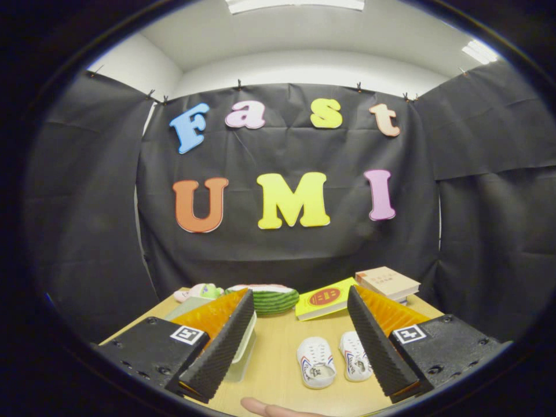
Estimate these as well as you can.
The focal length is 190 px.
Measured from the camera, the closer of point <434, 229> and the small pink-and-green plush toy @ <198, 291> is the small pink-and-green plush toy @ <198, 291>.
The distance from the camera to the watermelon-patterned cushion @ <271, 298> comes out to 23 in.
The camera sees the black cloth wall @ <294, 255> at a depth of 34 in.
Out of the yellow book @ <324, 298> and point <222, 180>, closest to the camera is the yellow book @ <324, 298>.
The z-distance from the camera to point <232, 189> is 36 in.
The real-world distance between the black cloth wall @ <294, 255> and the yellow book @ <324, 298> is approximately 12 in.
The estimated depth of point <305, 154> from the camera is 36 in.
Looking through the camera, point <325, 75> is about 38 in away.
